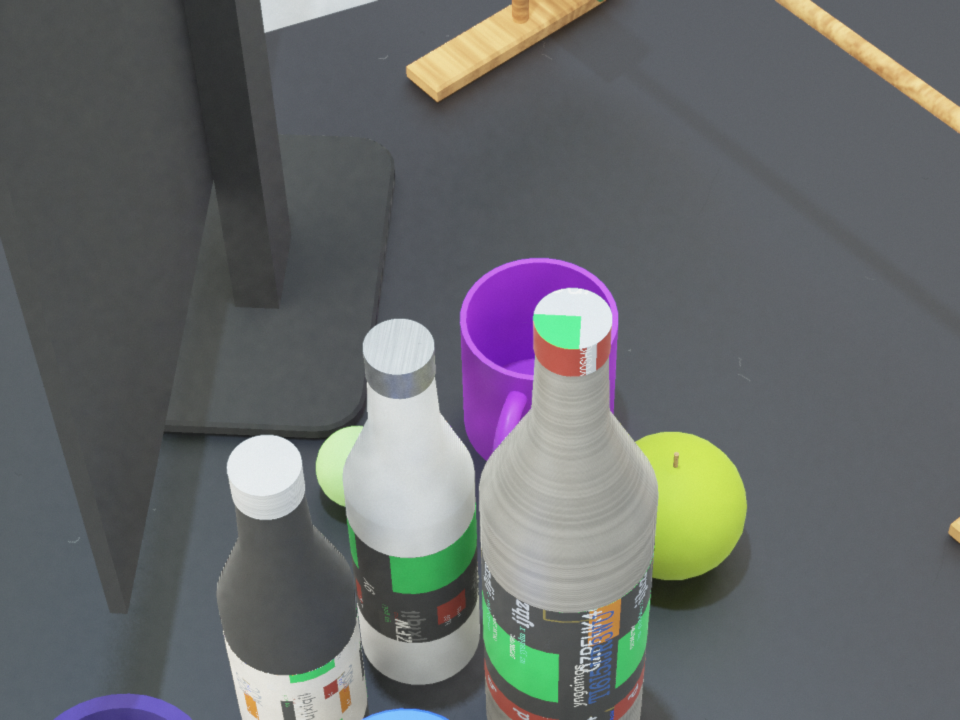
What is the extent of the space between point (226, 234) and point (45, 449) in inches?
5.97

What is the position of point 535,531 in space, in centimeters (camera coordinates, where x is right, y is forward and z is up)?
(2.3, 87.9, -7.0)

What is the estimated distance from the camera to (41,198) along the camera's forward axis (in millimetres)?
788

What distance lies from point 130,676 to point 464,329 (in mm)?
242

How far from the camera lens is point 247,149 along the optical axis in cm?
110.2

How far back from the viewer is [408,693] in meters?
1.06

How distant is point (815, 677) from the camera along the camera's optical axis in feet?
3.48

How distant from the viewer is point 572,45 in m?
1.34

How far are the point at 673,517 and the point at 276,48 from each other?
18.19 inches

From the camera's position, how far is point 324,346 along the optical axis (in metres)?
1.18

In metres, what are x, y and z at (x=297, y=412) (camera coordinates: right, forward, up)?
(-0.098, 1.156, -0.028)

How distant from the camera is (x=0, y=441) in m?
1.16

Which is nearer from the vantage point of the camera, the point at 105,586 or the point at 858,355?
the point at 105,586

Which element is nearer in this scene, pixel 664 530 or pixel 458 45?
pixel 664 530

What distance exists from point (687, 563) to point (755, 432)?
0.405 feet

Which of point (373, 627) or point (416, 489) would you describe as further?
point (373, 627)

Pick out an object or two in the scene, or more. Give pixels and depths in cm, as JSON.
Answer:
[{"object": "monitor", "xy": [130, 234], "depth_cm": 93.8}]

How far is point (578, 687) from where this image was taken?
962mm
